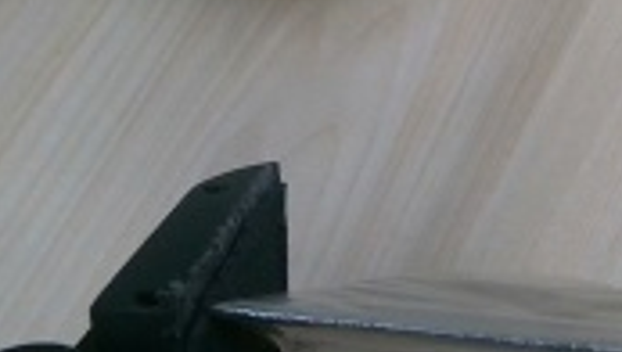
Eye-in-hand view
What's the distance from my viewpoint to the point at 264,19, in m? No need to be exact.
0.24 m
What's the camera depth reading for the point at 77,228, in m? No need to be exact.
0.23 m
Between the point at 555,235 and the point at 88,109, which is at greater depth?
The point at 88,109
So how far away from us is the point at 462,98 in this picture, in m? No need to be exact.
0.22 m
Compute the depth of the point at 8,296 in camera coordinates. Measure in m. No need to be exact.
0.23 m
